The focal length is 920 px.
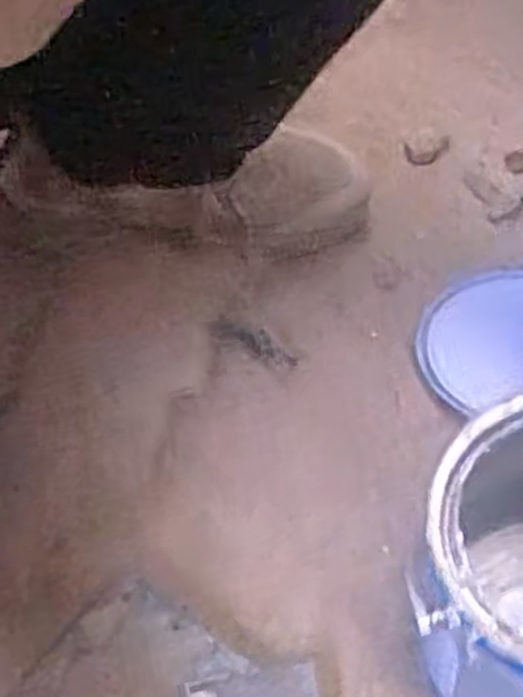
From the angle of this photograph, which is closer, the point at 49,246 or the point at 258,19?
the point at 258,19

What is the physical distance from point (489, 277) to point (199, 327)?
0.231 metres

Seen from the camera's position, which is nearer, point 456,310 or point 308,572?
point 308,572

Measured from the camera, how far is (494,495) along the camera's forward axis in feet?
1.902

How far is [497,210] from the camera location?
767 mm

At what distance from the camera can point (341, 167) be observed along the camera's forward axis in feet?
2.349

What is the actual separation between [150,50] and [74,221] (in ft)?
0.558

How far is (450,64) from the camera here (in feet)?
2.931

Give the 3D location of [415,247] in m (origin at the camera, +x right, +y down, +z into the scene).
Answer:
(0.125, -0.080, 0.752)

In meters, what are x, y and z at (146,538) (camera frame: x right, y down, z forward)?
(-0.073, 0.122, 0.581)

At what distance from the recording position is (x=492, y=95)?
871 millimetres

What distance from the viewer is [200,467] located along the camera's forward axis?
621 mm

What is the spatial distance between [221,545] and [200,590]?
0.115 feet

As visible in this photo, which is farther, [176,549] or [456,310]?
[456,310]

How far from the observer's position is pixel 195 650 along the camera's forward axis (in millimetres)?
529

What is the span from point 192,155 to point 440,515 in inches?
11.38

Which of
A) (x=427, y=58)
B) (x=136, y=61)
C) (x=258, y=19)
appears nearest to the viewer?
(x=258, y=19)

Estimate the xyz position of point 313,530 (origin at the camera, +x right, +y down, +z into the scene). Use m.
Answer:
(0.034, 0.121, 0.596)

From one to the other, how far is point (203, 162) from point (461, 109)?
35.4cm

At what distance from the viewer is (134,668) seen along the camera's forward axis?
0.528m

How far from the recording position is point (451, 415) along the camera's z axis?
0.633 meters

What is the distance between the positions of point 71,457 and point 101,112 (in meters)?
0.223

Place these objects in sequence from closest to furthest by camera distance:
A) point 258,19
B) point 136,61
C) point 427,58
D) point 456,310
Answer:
point 258,19, point 136,61, point 456,310, point 427,58
